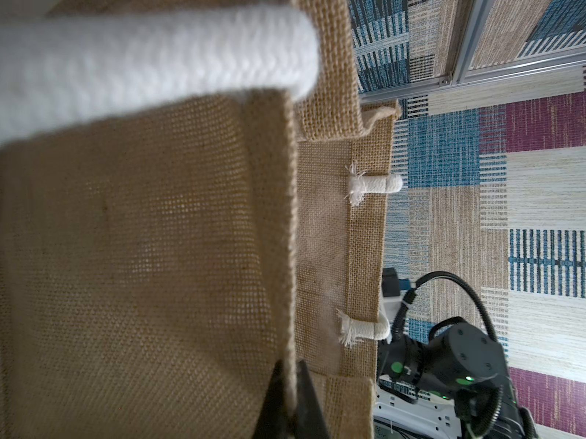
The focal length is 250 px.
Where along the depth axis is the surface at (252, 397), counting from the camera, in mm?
Depth: 106 mm.

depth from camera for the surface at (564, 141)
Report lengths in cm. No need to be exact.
It's roughly 63 cm from the lens.

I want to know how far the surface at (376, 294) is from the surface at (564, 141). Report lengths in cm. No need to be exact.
Somewhere around 80 cm.

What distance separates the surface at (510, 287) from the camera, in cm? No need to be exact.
68 cm from the camera.

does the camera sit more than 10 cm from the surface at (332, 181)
yes

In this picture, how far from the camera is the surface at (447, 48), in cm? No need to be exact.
Close to 63 cm.

